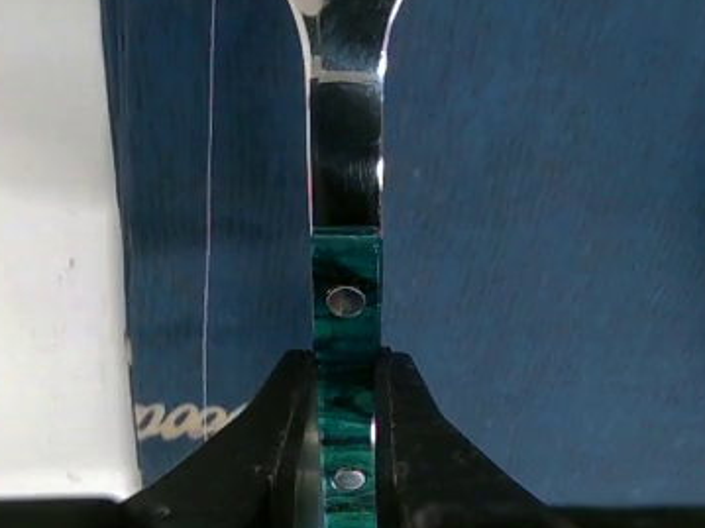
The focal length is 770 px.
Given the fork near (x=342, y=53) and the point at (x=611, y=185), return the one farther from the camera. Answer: point at (x=611, y=185)
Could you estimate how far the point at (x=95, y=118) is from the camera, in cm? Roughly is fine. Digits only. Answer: 15
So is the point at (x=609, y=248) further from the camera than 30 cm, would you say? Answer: no
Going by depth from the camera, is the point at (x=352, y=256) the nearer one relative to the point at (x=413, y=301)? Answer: yes
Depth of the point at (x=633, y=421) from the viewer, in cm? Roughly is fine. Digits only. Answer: 20
